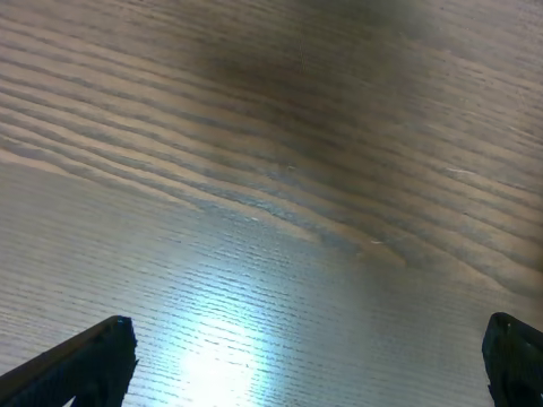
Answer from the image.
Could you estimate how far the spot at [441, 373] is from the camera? Estimated at 24.2 centimetres.
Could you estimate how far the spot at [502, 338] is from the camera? Estimated at 8.2 centimetres.
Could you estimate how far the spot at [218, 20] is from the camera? Estimated at 23.1 centimetres.
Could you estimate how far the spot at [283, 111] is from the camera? Estimated at 23.4 centimetres.
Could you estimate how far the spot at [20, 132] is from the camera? Estimated at 23.3 centimetres.
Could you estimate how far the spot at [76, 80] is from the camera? Estimated at 23.2 centimetres.
